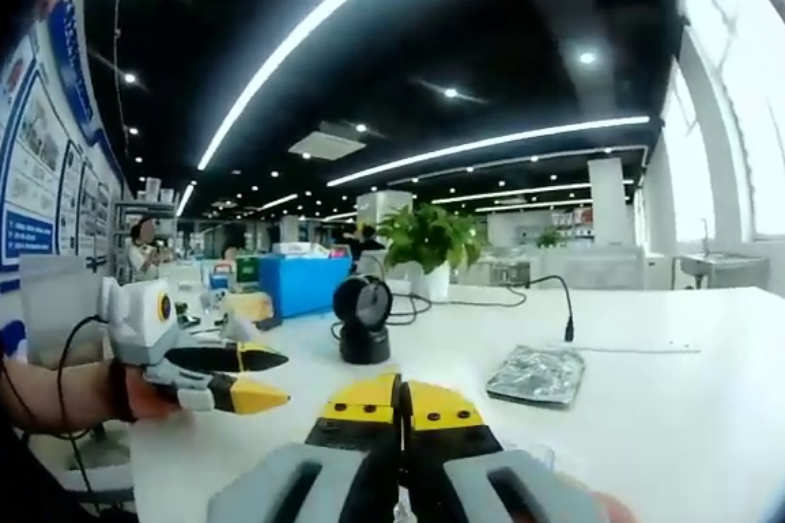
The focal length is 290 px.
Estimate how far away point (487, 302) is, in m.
0.853
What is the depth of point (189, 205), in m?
5.097
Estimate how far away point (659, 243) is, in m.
3.584
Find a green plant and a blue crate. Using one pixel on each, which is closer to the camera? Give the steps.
Green plant: at (430, 237), depth ≈ 88.8 cm
Blue crate: at (299, 284), depth ≈ 67.6 cm
Compare the depths: 67.6 < 88.8
Closer to the camera: blue crate
